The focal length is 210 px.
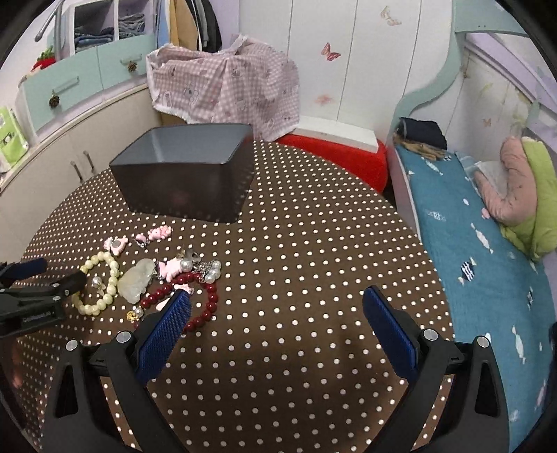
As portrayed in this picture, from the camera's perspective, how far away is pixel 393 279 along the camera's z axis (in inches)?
6.80

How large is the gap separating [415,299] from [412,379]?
5.27 inches

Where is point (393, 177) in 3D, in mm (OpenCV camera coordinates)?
(676, -311, 1062)

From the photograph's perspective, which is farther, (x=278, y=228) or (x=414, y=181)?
(x=414, y=181)

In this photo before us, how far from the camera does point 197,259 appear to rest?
18.0 centimetres

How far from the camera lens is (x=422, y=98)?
94.6cm

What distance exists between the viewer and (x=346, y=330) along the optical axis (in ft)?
0.470

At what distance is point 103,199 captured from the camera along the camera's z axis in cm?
23.9

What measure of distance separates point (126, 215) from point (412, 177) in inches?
42.12

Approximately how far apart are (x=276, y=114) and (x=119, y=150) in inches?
32.65

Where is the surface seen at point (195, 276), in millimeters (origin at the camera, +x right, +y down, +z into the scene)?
(-64, 36, 165)

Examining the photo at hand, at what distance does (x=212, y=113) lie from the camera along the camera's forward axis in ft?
2.460

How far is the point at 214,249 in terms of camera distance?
19.0 cm

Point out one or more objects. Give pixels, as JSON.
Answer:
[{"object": "red bracelet", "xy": [195, 299]}]

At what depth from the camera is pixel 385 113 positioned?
1.162 meters

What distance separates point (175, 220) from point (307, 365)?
0.612ft

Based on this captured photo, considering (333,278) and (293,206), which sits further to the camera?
(293,206)

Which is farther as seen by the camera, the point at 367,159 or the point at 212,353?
the point at 367,159
